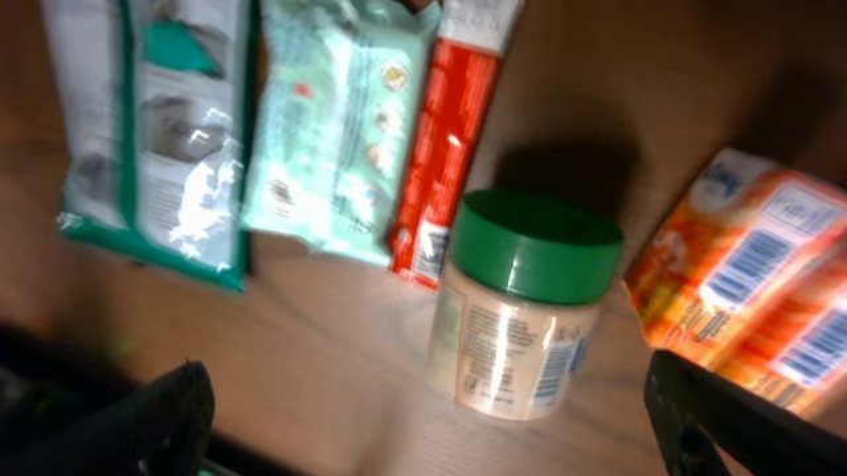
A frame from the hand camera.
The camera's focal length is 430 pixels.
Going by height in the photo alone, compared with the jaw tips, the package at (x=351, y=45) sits higher.
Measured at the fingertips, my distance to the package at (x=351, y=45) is 15 cm.
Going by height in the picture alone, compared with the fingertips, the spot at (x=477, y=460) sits lower.
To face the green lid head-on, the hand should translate 4 cm to the right and 1 cm up.
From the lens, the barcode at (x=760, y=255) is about 14 cm away.
